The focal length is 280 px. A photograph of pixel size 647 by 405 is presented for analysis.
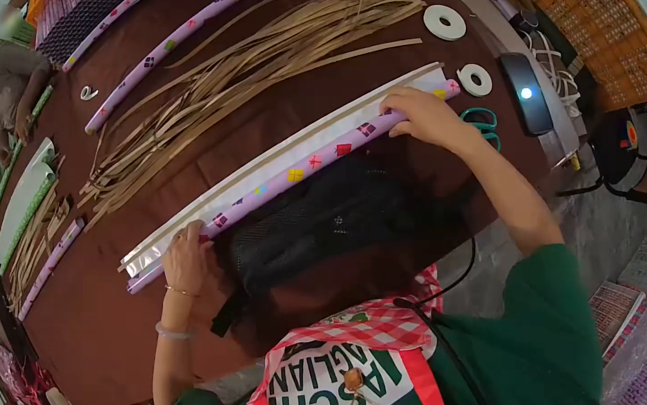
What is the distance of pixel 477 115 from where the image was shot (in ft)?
1.335

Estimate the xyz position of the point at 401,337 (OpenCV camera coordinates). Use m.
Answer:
(0.075, 0.127, 0.233)

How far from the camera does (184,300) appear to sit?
13.92 inches

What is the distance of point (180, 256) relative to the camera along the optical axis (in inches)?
14.03

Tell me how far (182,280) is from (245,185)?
0.180 meters

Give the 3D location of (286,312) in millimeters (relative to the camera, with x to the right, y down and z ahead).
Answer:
(-60, 178, 419)

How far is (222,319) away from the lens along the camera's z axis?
1.340ft

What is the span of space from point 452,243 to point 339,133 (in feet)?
0.840

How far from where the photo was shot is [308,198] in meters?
0.409

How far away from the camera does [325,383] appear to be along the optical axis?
0.776ft

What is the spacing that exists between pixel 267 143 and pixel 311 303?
0.266 m

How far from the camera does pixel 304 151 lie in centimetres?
42.8

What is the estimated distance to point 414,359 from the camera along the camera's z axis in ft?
0.642

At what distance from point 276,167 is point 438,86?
0.970 ft

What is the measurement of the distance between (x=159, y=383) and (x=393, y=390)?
1.083ft

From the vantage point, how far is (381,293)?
0.429 m

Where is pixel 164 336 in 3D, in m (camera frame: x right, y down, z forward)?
(-0.233, 0.190, 0.320)

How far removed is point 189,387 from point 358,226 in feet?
1.193
